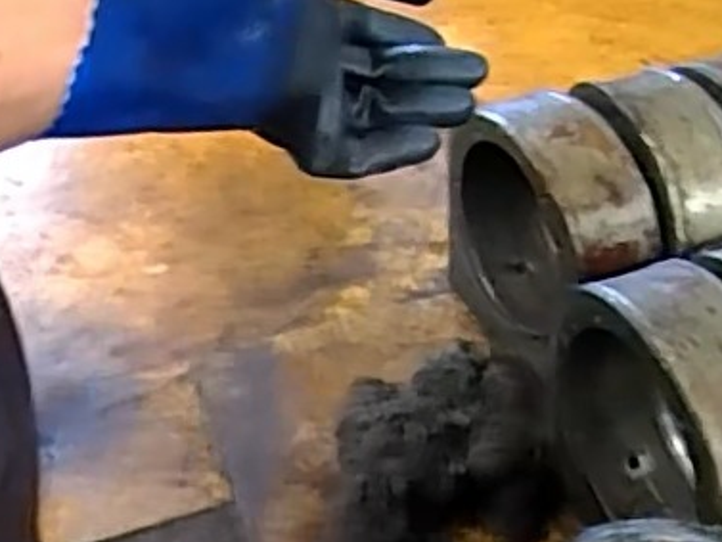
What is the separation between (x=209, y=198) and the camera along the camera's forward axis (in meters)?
1.27

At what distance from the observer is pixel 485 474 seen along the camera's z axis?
87.1cm

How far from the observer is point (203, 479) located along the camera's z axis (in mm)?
949

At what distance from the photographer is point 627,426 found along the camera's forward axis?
82.3 cm

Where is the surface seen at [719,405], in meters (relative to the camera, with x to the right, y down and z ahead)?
(0.219, 0.082, 0.651)

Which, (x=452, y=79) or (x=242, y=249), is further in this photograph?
(x=242, y=249)

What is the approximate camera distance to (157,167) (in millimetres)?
1303

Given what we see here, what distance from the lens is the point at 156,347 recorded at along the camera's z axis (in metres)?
1.08

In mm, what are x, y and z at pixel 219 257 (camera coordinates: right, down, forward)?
(-150, -14, 1187)

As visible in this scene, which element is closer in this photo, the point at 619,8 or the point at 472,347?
the point at 472,347

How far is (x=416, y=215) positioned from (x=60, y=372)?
0.40 meters

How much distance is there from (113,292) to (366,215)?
0.28 m

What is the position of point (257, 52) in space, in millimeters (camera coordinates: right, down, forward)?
(-43, -93, 474)

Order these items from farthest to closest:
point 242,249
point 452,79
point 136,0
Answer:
point 242,249 → point 452,79 → point 136,0

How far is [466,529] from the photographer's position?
2.857ft

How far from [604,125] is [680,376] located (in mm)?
282

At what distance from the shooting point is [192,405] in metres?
1.02

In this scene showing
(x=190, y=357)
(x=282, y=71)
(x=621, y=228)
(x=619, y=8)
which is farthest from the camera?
(x=619, y=8)

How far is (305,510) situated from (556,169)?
13.50 inches

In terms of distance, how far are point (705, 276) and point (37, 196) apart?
31.89 inches

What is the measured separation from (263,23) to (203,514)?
0.54 m

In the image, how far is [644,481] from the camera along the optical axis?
82.9 cm
